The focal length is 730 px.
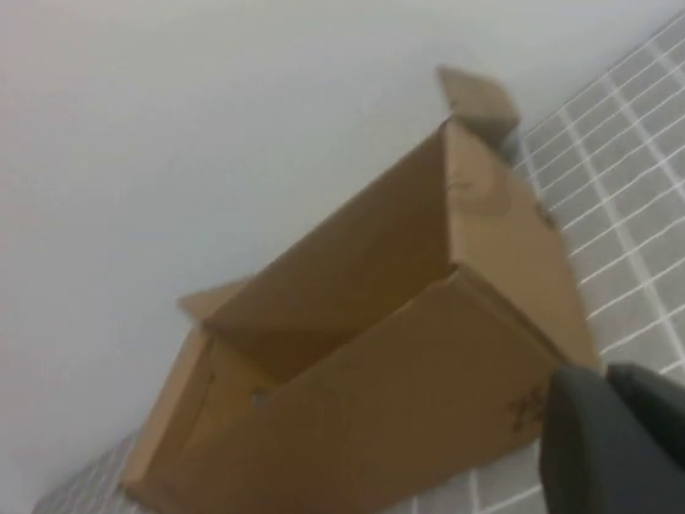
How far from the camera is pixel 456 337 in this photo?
40.3cm

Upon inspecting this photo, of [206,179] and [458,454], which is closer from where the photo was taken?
[458,454]

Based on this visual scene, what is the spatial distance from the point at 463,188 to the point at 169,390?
315mm

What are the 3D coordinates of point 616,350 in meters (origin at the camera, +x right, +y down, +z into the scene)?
(0.163, 0.056, 0.448)

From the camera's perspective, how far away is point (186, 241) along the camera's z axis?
2.778 feet

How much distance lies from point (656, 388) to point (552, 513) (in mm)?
25

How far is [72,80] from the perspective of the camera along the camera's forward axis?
74.4 cm

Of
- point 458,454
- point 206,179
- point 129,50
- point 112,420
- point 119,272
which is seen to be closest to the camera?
point 458,454

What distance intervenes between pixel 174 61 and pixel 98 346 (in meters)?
0.398

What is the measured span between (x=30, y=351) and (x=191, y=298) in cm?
34.5

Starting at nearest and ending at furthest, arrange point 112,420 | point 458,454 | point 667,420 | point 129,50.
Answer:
point 667,420 < point 458,454 < point 129,50 < point 112,420

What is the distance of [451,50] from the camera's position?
0.720 m

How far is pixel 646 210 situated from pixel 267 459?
0.311 m

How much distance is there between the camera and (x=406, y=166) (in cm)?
57.5

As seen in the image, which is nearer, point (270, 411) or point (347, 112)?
point (270, 411)

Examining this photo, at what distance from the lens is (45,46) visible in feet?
2.379

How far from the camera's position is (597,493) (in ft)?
0.261

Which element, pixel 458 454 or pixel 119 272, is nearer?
pixel 458 454

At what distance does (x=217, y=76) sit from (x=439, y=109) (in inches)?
8.84

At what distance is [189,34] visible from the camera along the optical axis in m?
0.718

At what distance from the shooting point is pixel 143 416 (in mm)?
997

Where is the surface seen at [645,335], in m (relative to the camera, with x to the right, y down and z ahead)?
(0.177, 0.046, 0.441)

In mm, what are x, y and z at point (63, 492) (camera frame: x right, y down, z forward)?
(-410, 345, 1064)
